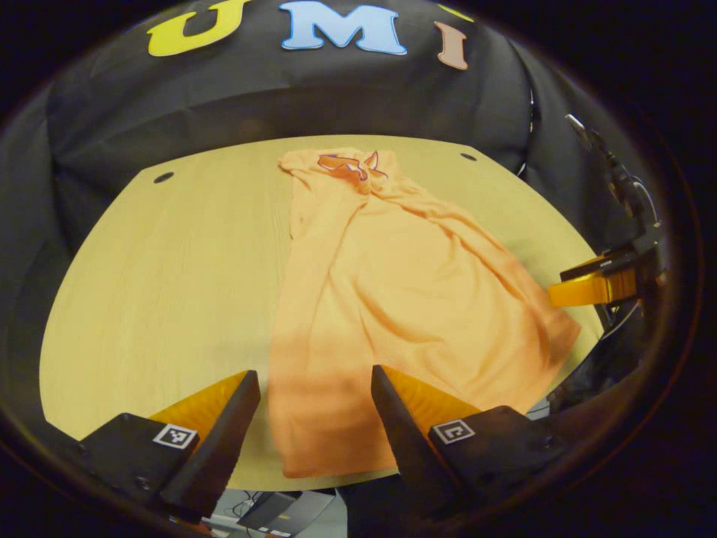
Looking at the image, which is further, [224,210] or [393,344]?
[224,210]

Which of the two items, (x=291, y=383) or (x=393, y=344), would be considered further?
(x=393, y=344)

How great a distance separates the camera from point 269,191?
0.360 metres

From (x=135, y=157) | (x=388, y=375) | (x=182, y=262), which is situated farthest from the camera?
(x=135, y=157)

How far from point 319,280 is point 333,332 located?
65 mm

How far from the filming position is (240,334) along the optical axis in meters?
0.191

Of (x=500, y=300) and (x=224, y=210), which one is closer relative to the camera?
(x=500, y=300)

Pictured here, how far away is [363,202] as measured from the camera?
1.119 ft

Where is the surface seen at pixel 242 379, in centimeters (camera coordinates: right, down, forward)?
(-6.6, 7.5, 11.6)

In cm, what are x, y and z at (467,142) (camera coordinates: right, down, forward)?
(46.4, -55.9, 75.3)

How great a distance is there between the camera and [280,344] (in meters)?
0.189

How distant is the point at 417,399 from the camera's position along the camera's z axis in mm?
103

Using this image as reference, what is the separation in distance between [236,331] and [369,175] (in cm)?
32.5

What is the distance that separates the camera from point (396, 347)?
20.2 cm

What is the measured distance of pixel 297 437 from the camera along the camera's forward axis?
0.136m

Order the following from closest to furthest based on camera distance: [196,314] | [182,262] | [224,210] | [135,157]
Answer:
[196,314]
[182,262]
[224,210]
[135,157]

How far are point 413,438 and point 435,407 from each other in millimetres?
25

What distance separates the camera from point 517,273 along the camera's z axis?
0.272 m

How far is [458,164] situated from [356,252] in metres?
0.512

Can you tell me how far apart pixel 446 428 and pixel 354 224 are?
0.918ft

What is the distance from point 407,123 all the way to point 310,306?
2.544 feet

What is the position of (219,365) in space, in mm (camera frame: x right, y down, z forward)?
(-117, 97, 167)

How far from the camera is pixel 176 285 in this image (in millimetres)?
213
